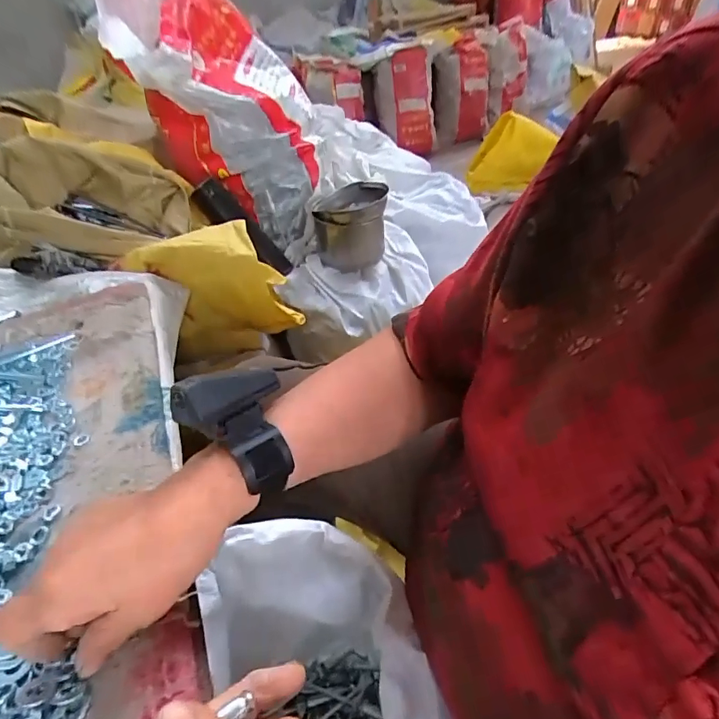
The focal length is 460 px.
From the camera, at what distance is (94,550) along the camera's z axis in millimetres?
262

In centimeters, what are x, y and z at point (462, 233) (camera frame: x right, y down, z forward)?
(26.4, -32.4, 119.2)

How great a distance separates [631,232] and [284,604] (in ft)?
1.338

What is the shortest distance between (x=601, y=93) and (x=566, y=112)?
1.871m

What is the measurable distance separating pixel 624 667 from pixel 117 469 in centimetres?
36.2

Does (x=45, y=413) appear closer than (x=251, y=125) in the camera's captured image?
Yes

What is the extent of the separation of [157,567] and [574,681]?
0.223 m

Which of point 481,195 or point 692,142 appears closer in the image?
point 692,142

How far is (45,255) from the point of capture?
607 millimetres

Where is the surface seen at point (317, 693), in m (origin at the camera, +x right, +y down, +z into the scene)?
(-0.051, 0.411, 0.572)

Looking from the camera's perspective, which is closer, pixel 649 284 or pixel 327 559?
pixel 649 284

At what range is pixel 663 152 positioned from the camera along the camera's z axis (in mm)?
202

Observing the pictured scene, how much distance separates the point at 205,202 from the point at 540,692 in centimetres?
87.6

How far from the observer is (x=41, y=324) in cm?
54.3

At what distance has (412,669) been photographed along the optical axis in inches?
14.55

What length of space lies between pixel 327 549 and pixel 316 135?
0.851m

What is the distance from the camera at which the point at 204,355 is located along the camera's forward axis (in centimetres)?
77.2

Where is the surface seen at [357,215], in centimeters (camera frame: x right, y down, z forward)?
(-0.3, -25.7, 82.8)

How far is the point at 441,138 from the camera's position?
2650 mm

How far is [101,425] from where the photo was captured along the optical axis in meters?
0.424

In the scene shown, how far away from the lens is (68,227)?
0.676 m

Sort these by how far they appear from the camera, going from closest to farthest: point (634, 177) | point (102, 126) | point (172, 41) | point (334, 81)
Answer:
point (634, 177) < point (172, 41) < point (102, 126) < point (334, 81)

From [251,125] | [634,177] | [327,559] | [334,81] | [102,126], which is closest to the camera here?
[634,177]
